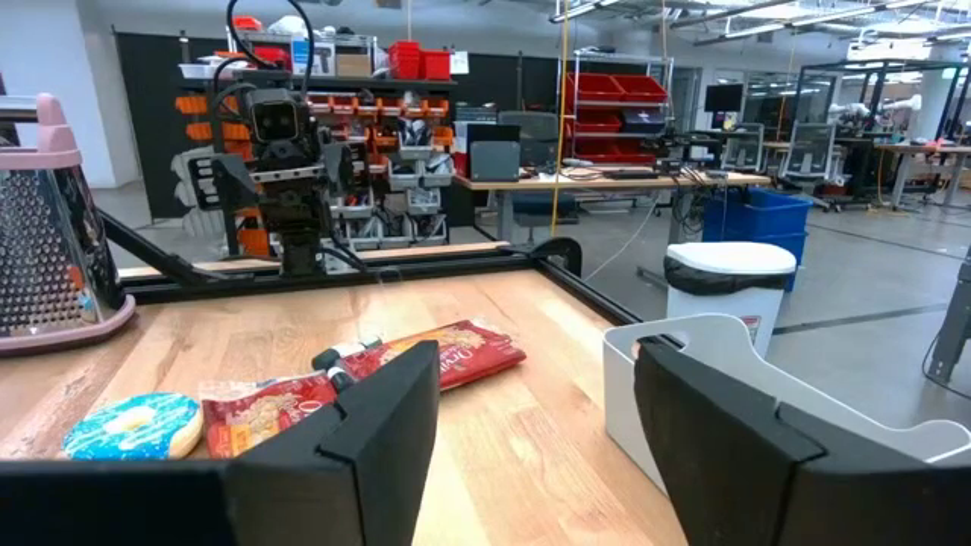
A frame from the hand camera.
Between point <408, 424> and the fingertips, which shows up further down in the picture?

point <408, 424>

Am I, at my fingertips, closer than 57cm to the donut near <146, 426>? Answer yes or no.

yes

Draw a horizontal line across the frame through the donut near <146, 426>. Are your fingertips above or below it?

above

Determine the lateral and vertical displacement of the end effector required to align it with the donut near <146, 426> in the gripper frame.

left: 25.5cm, down: 16.7cm

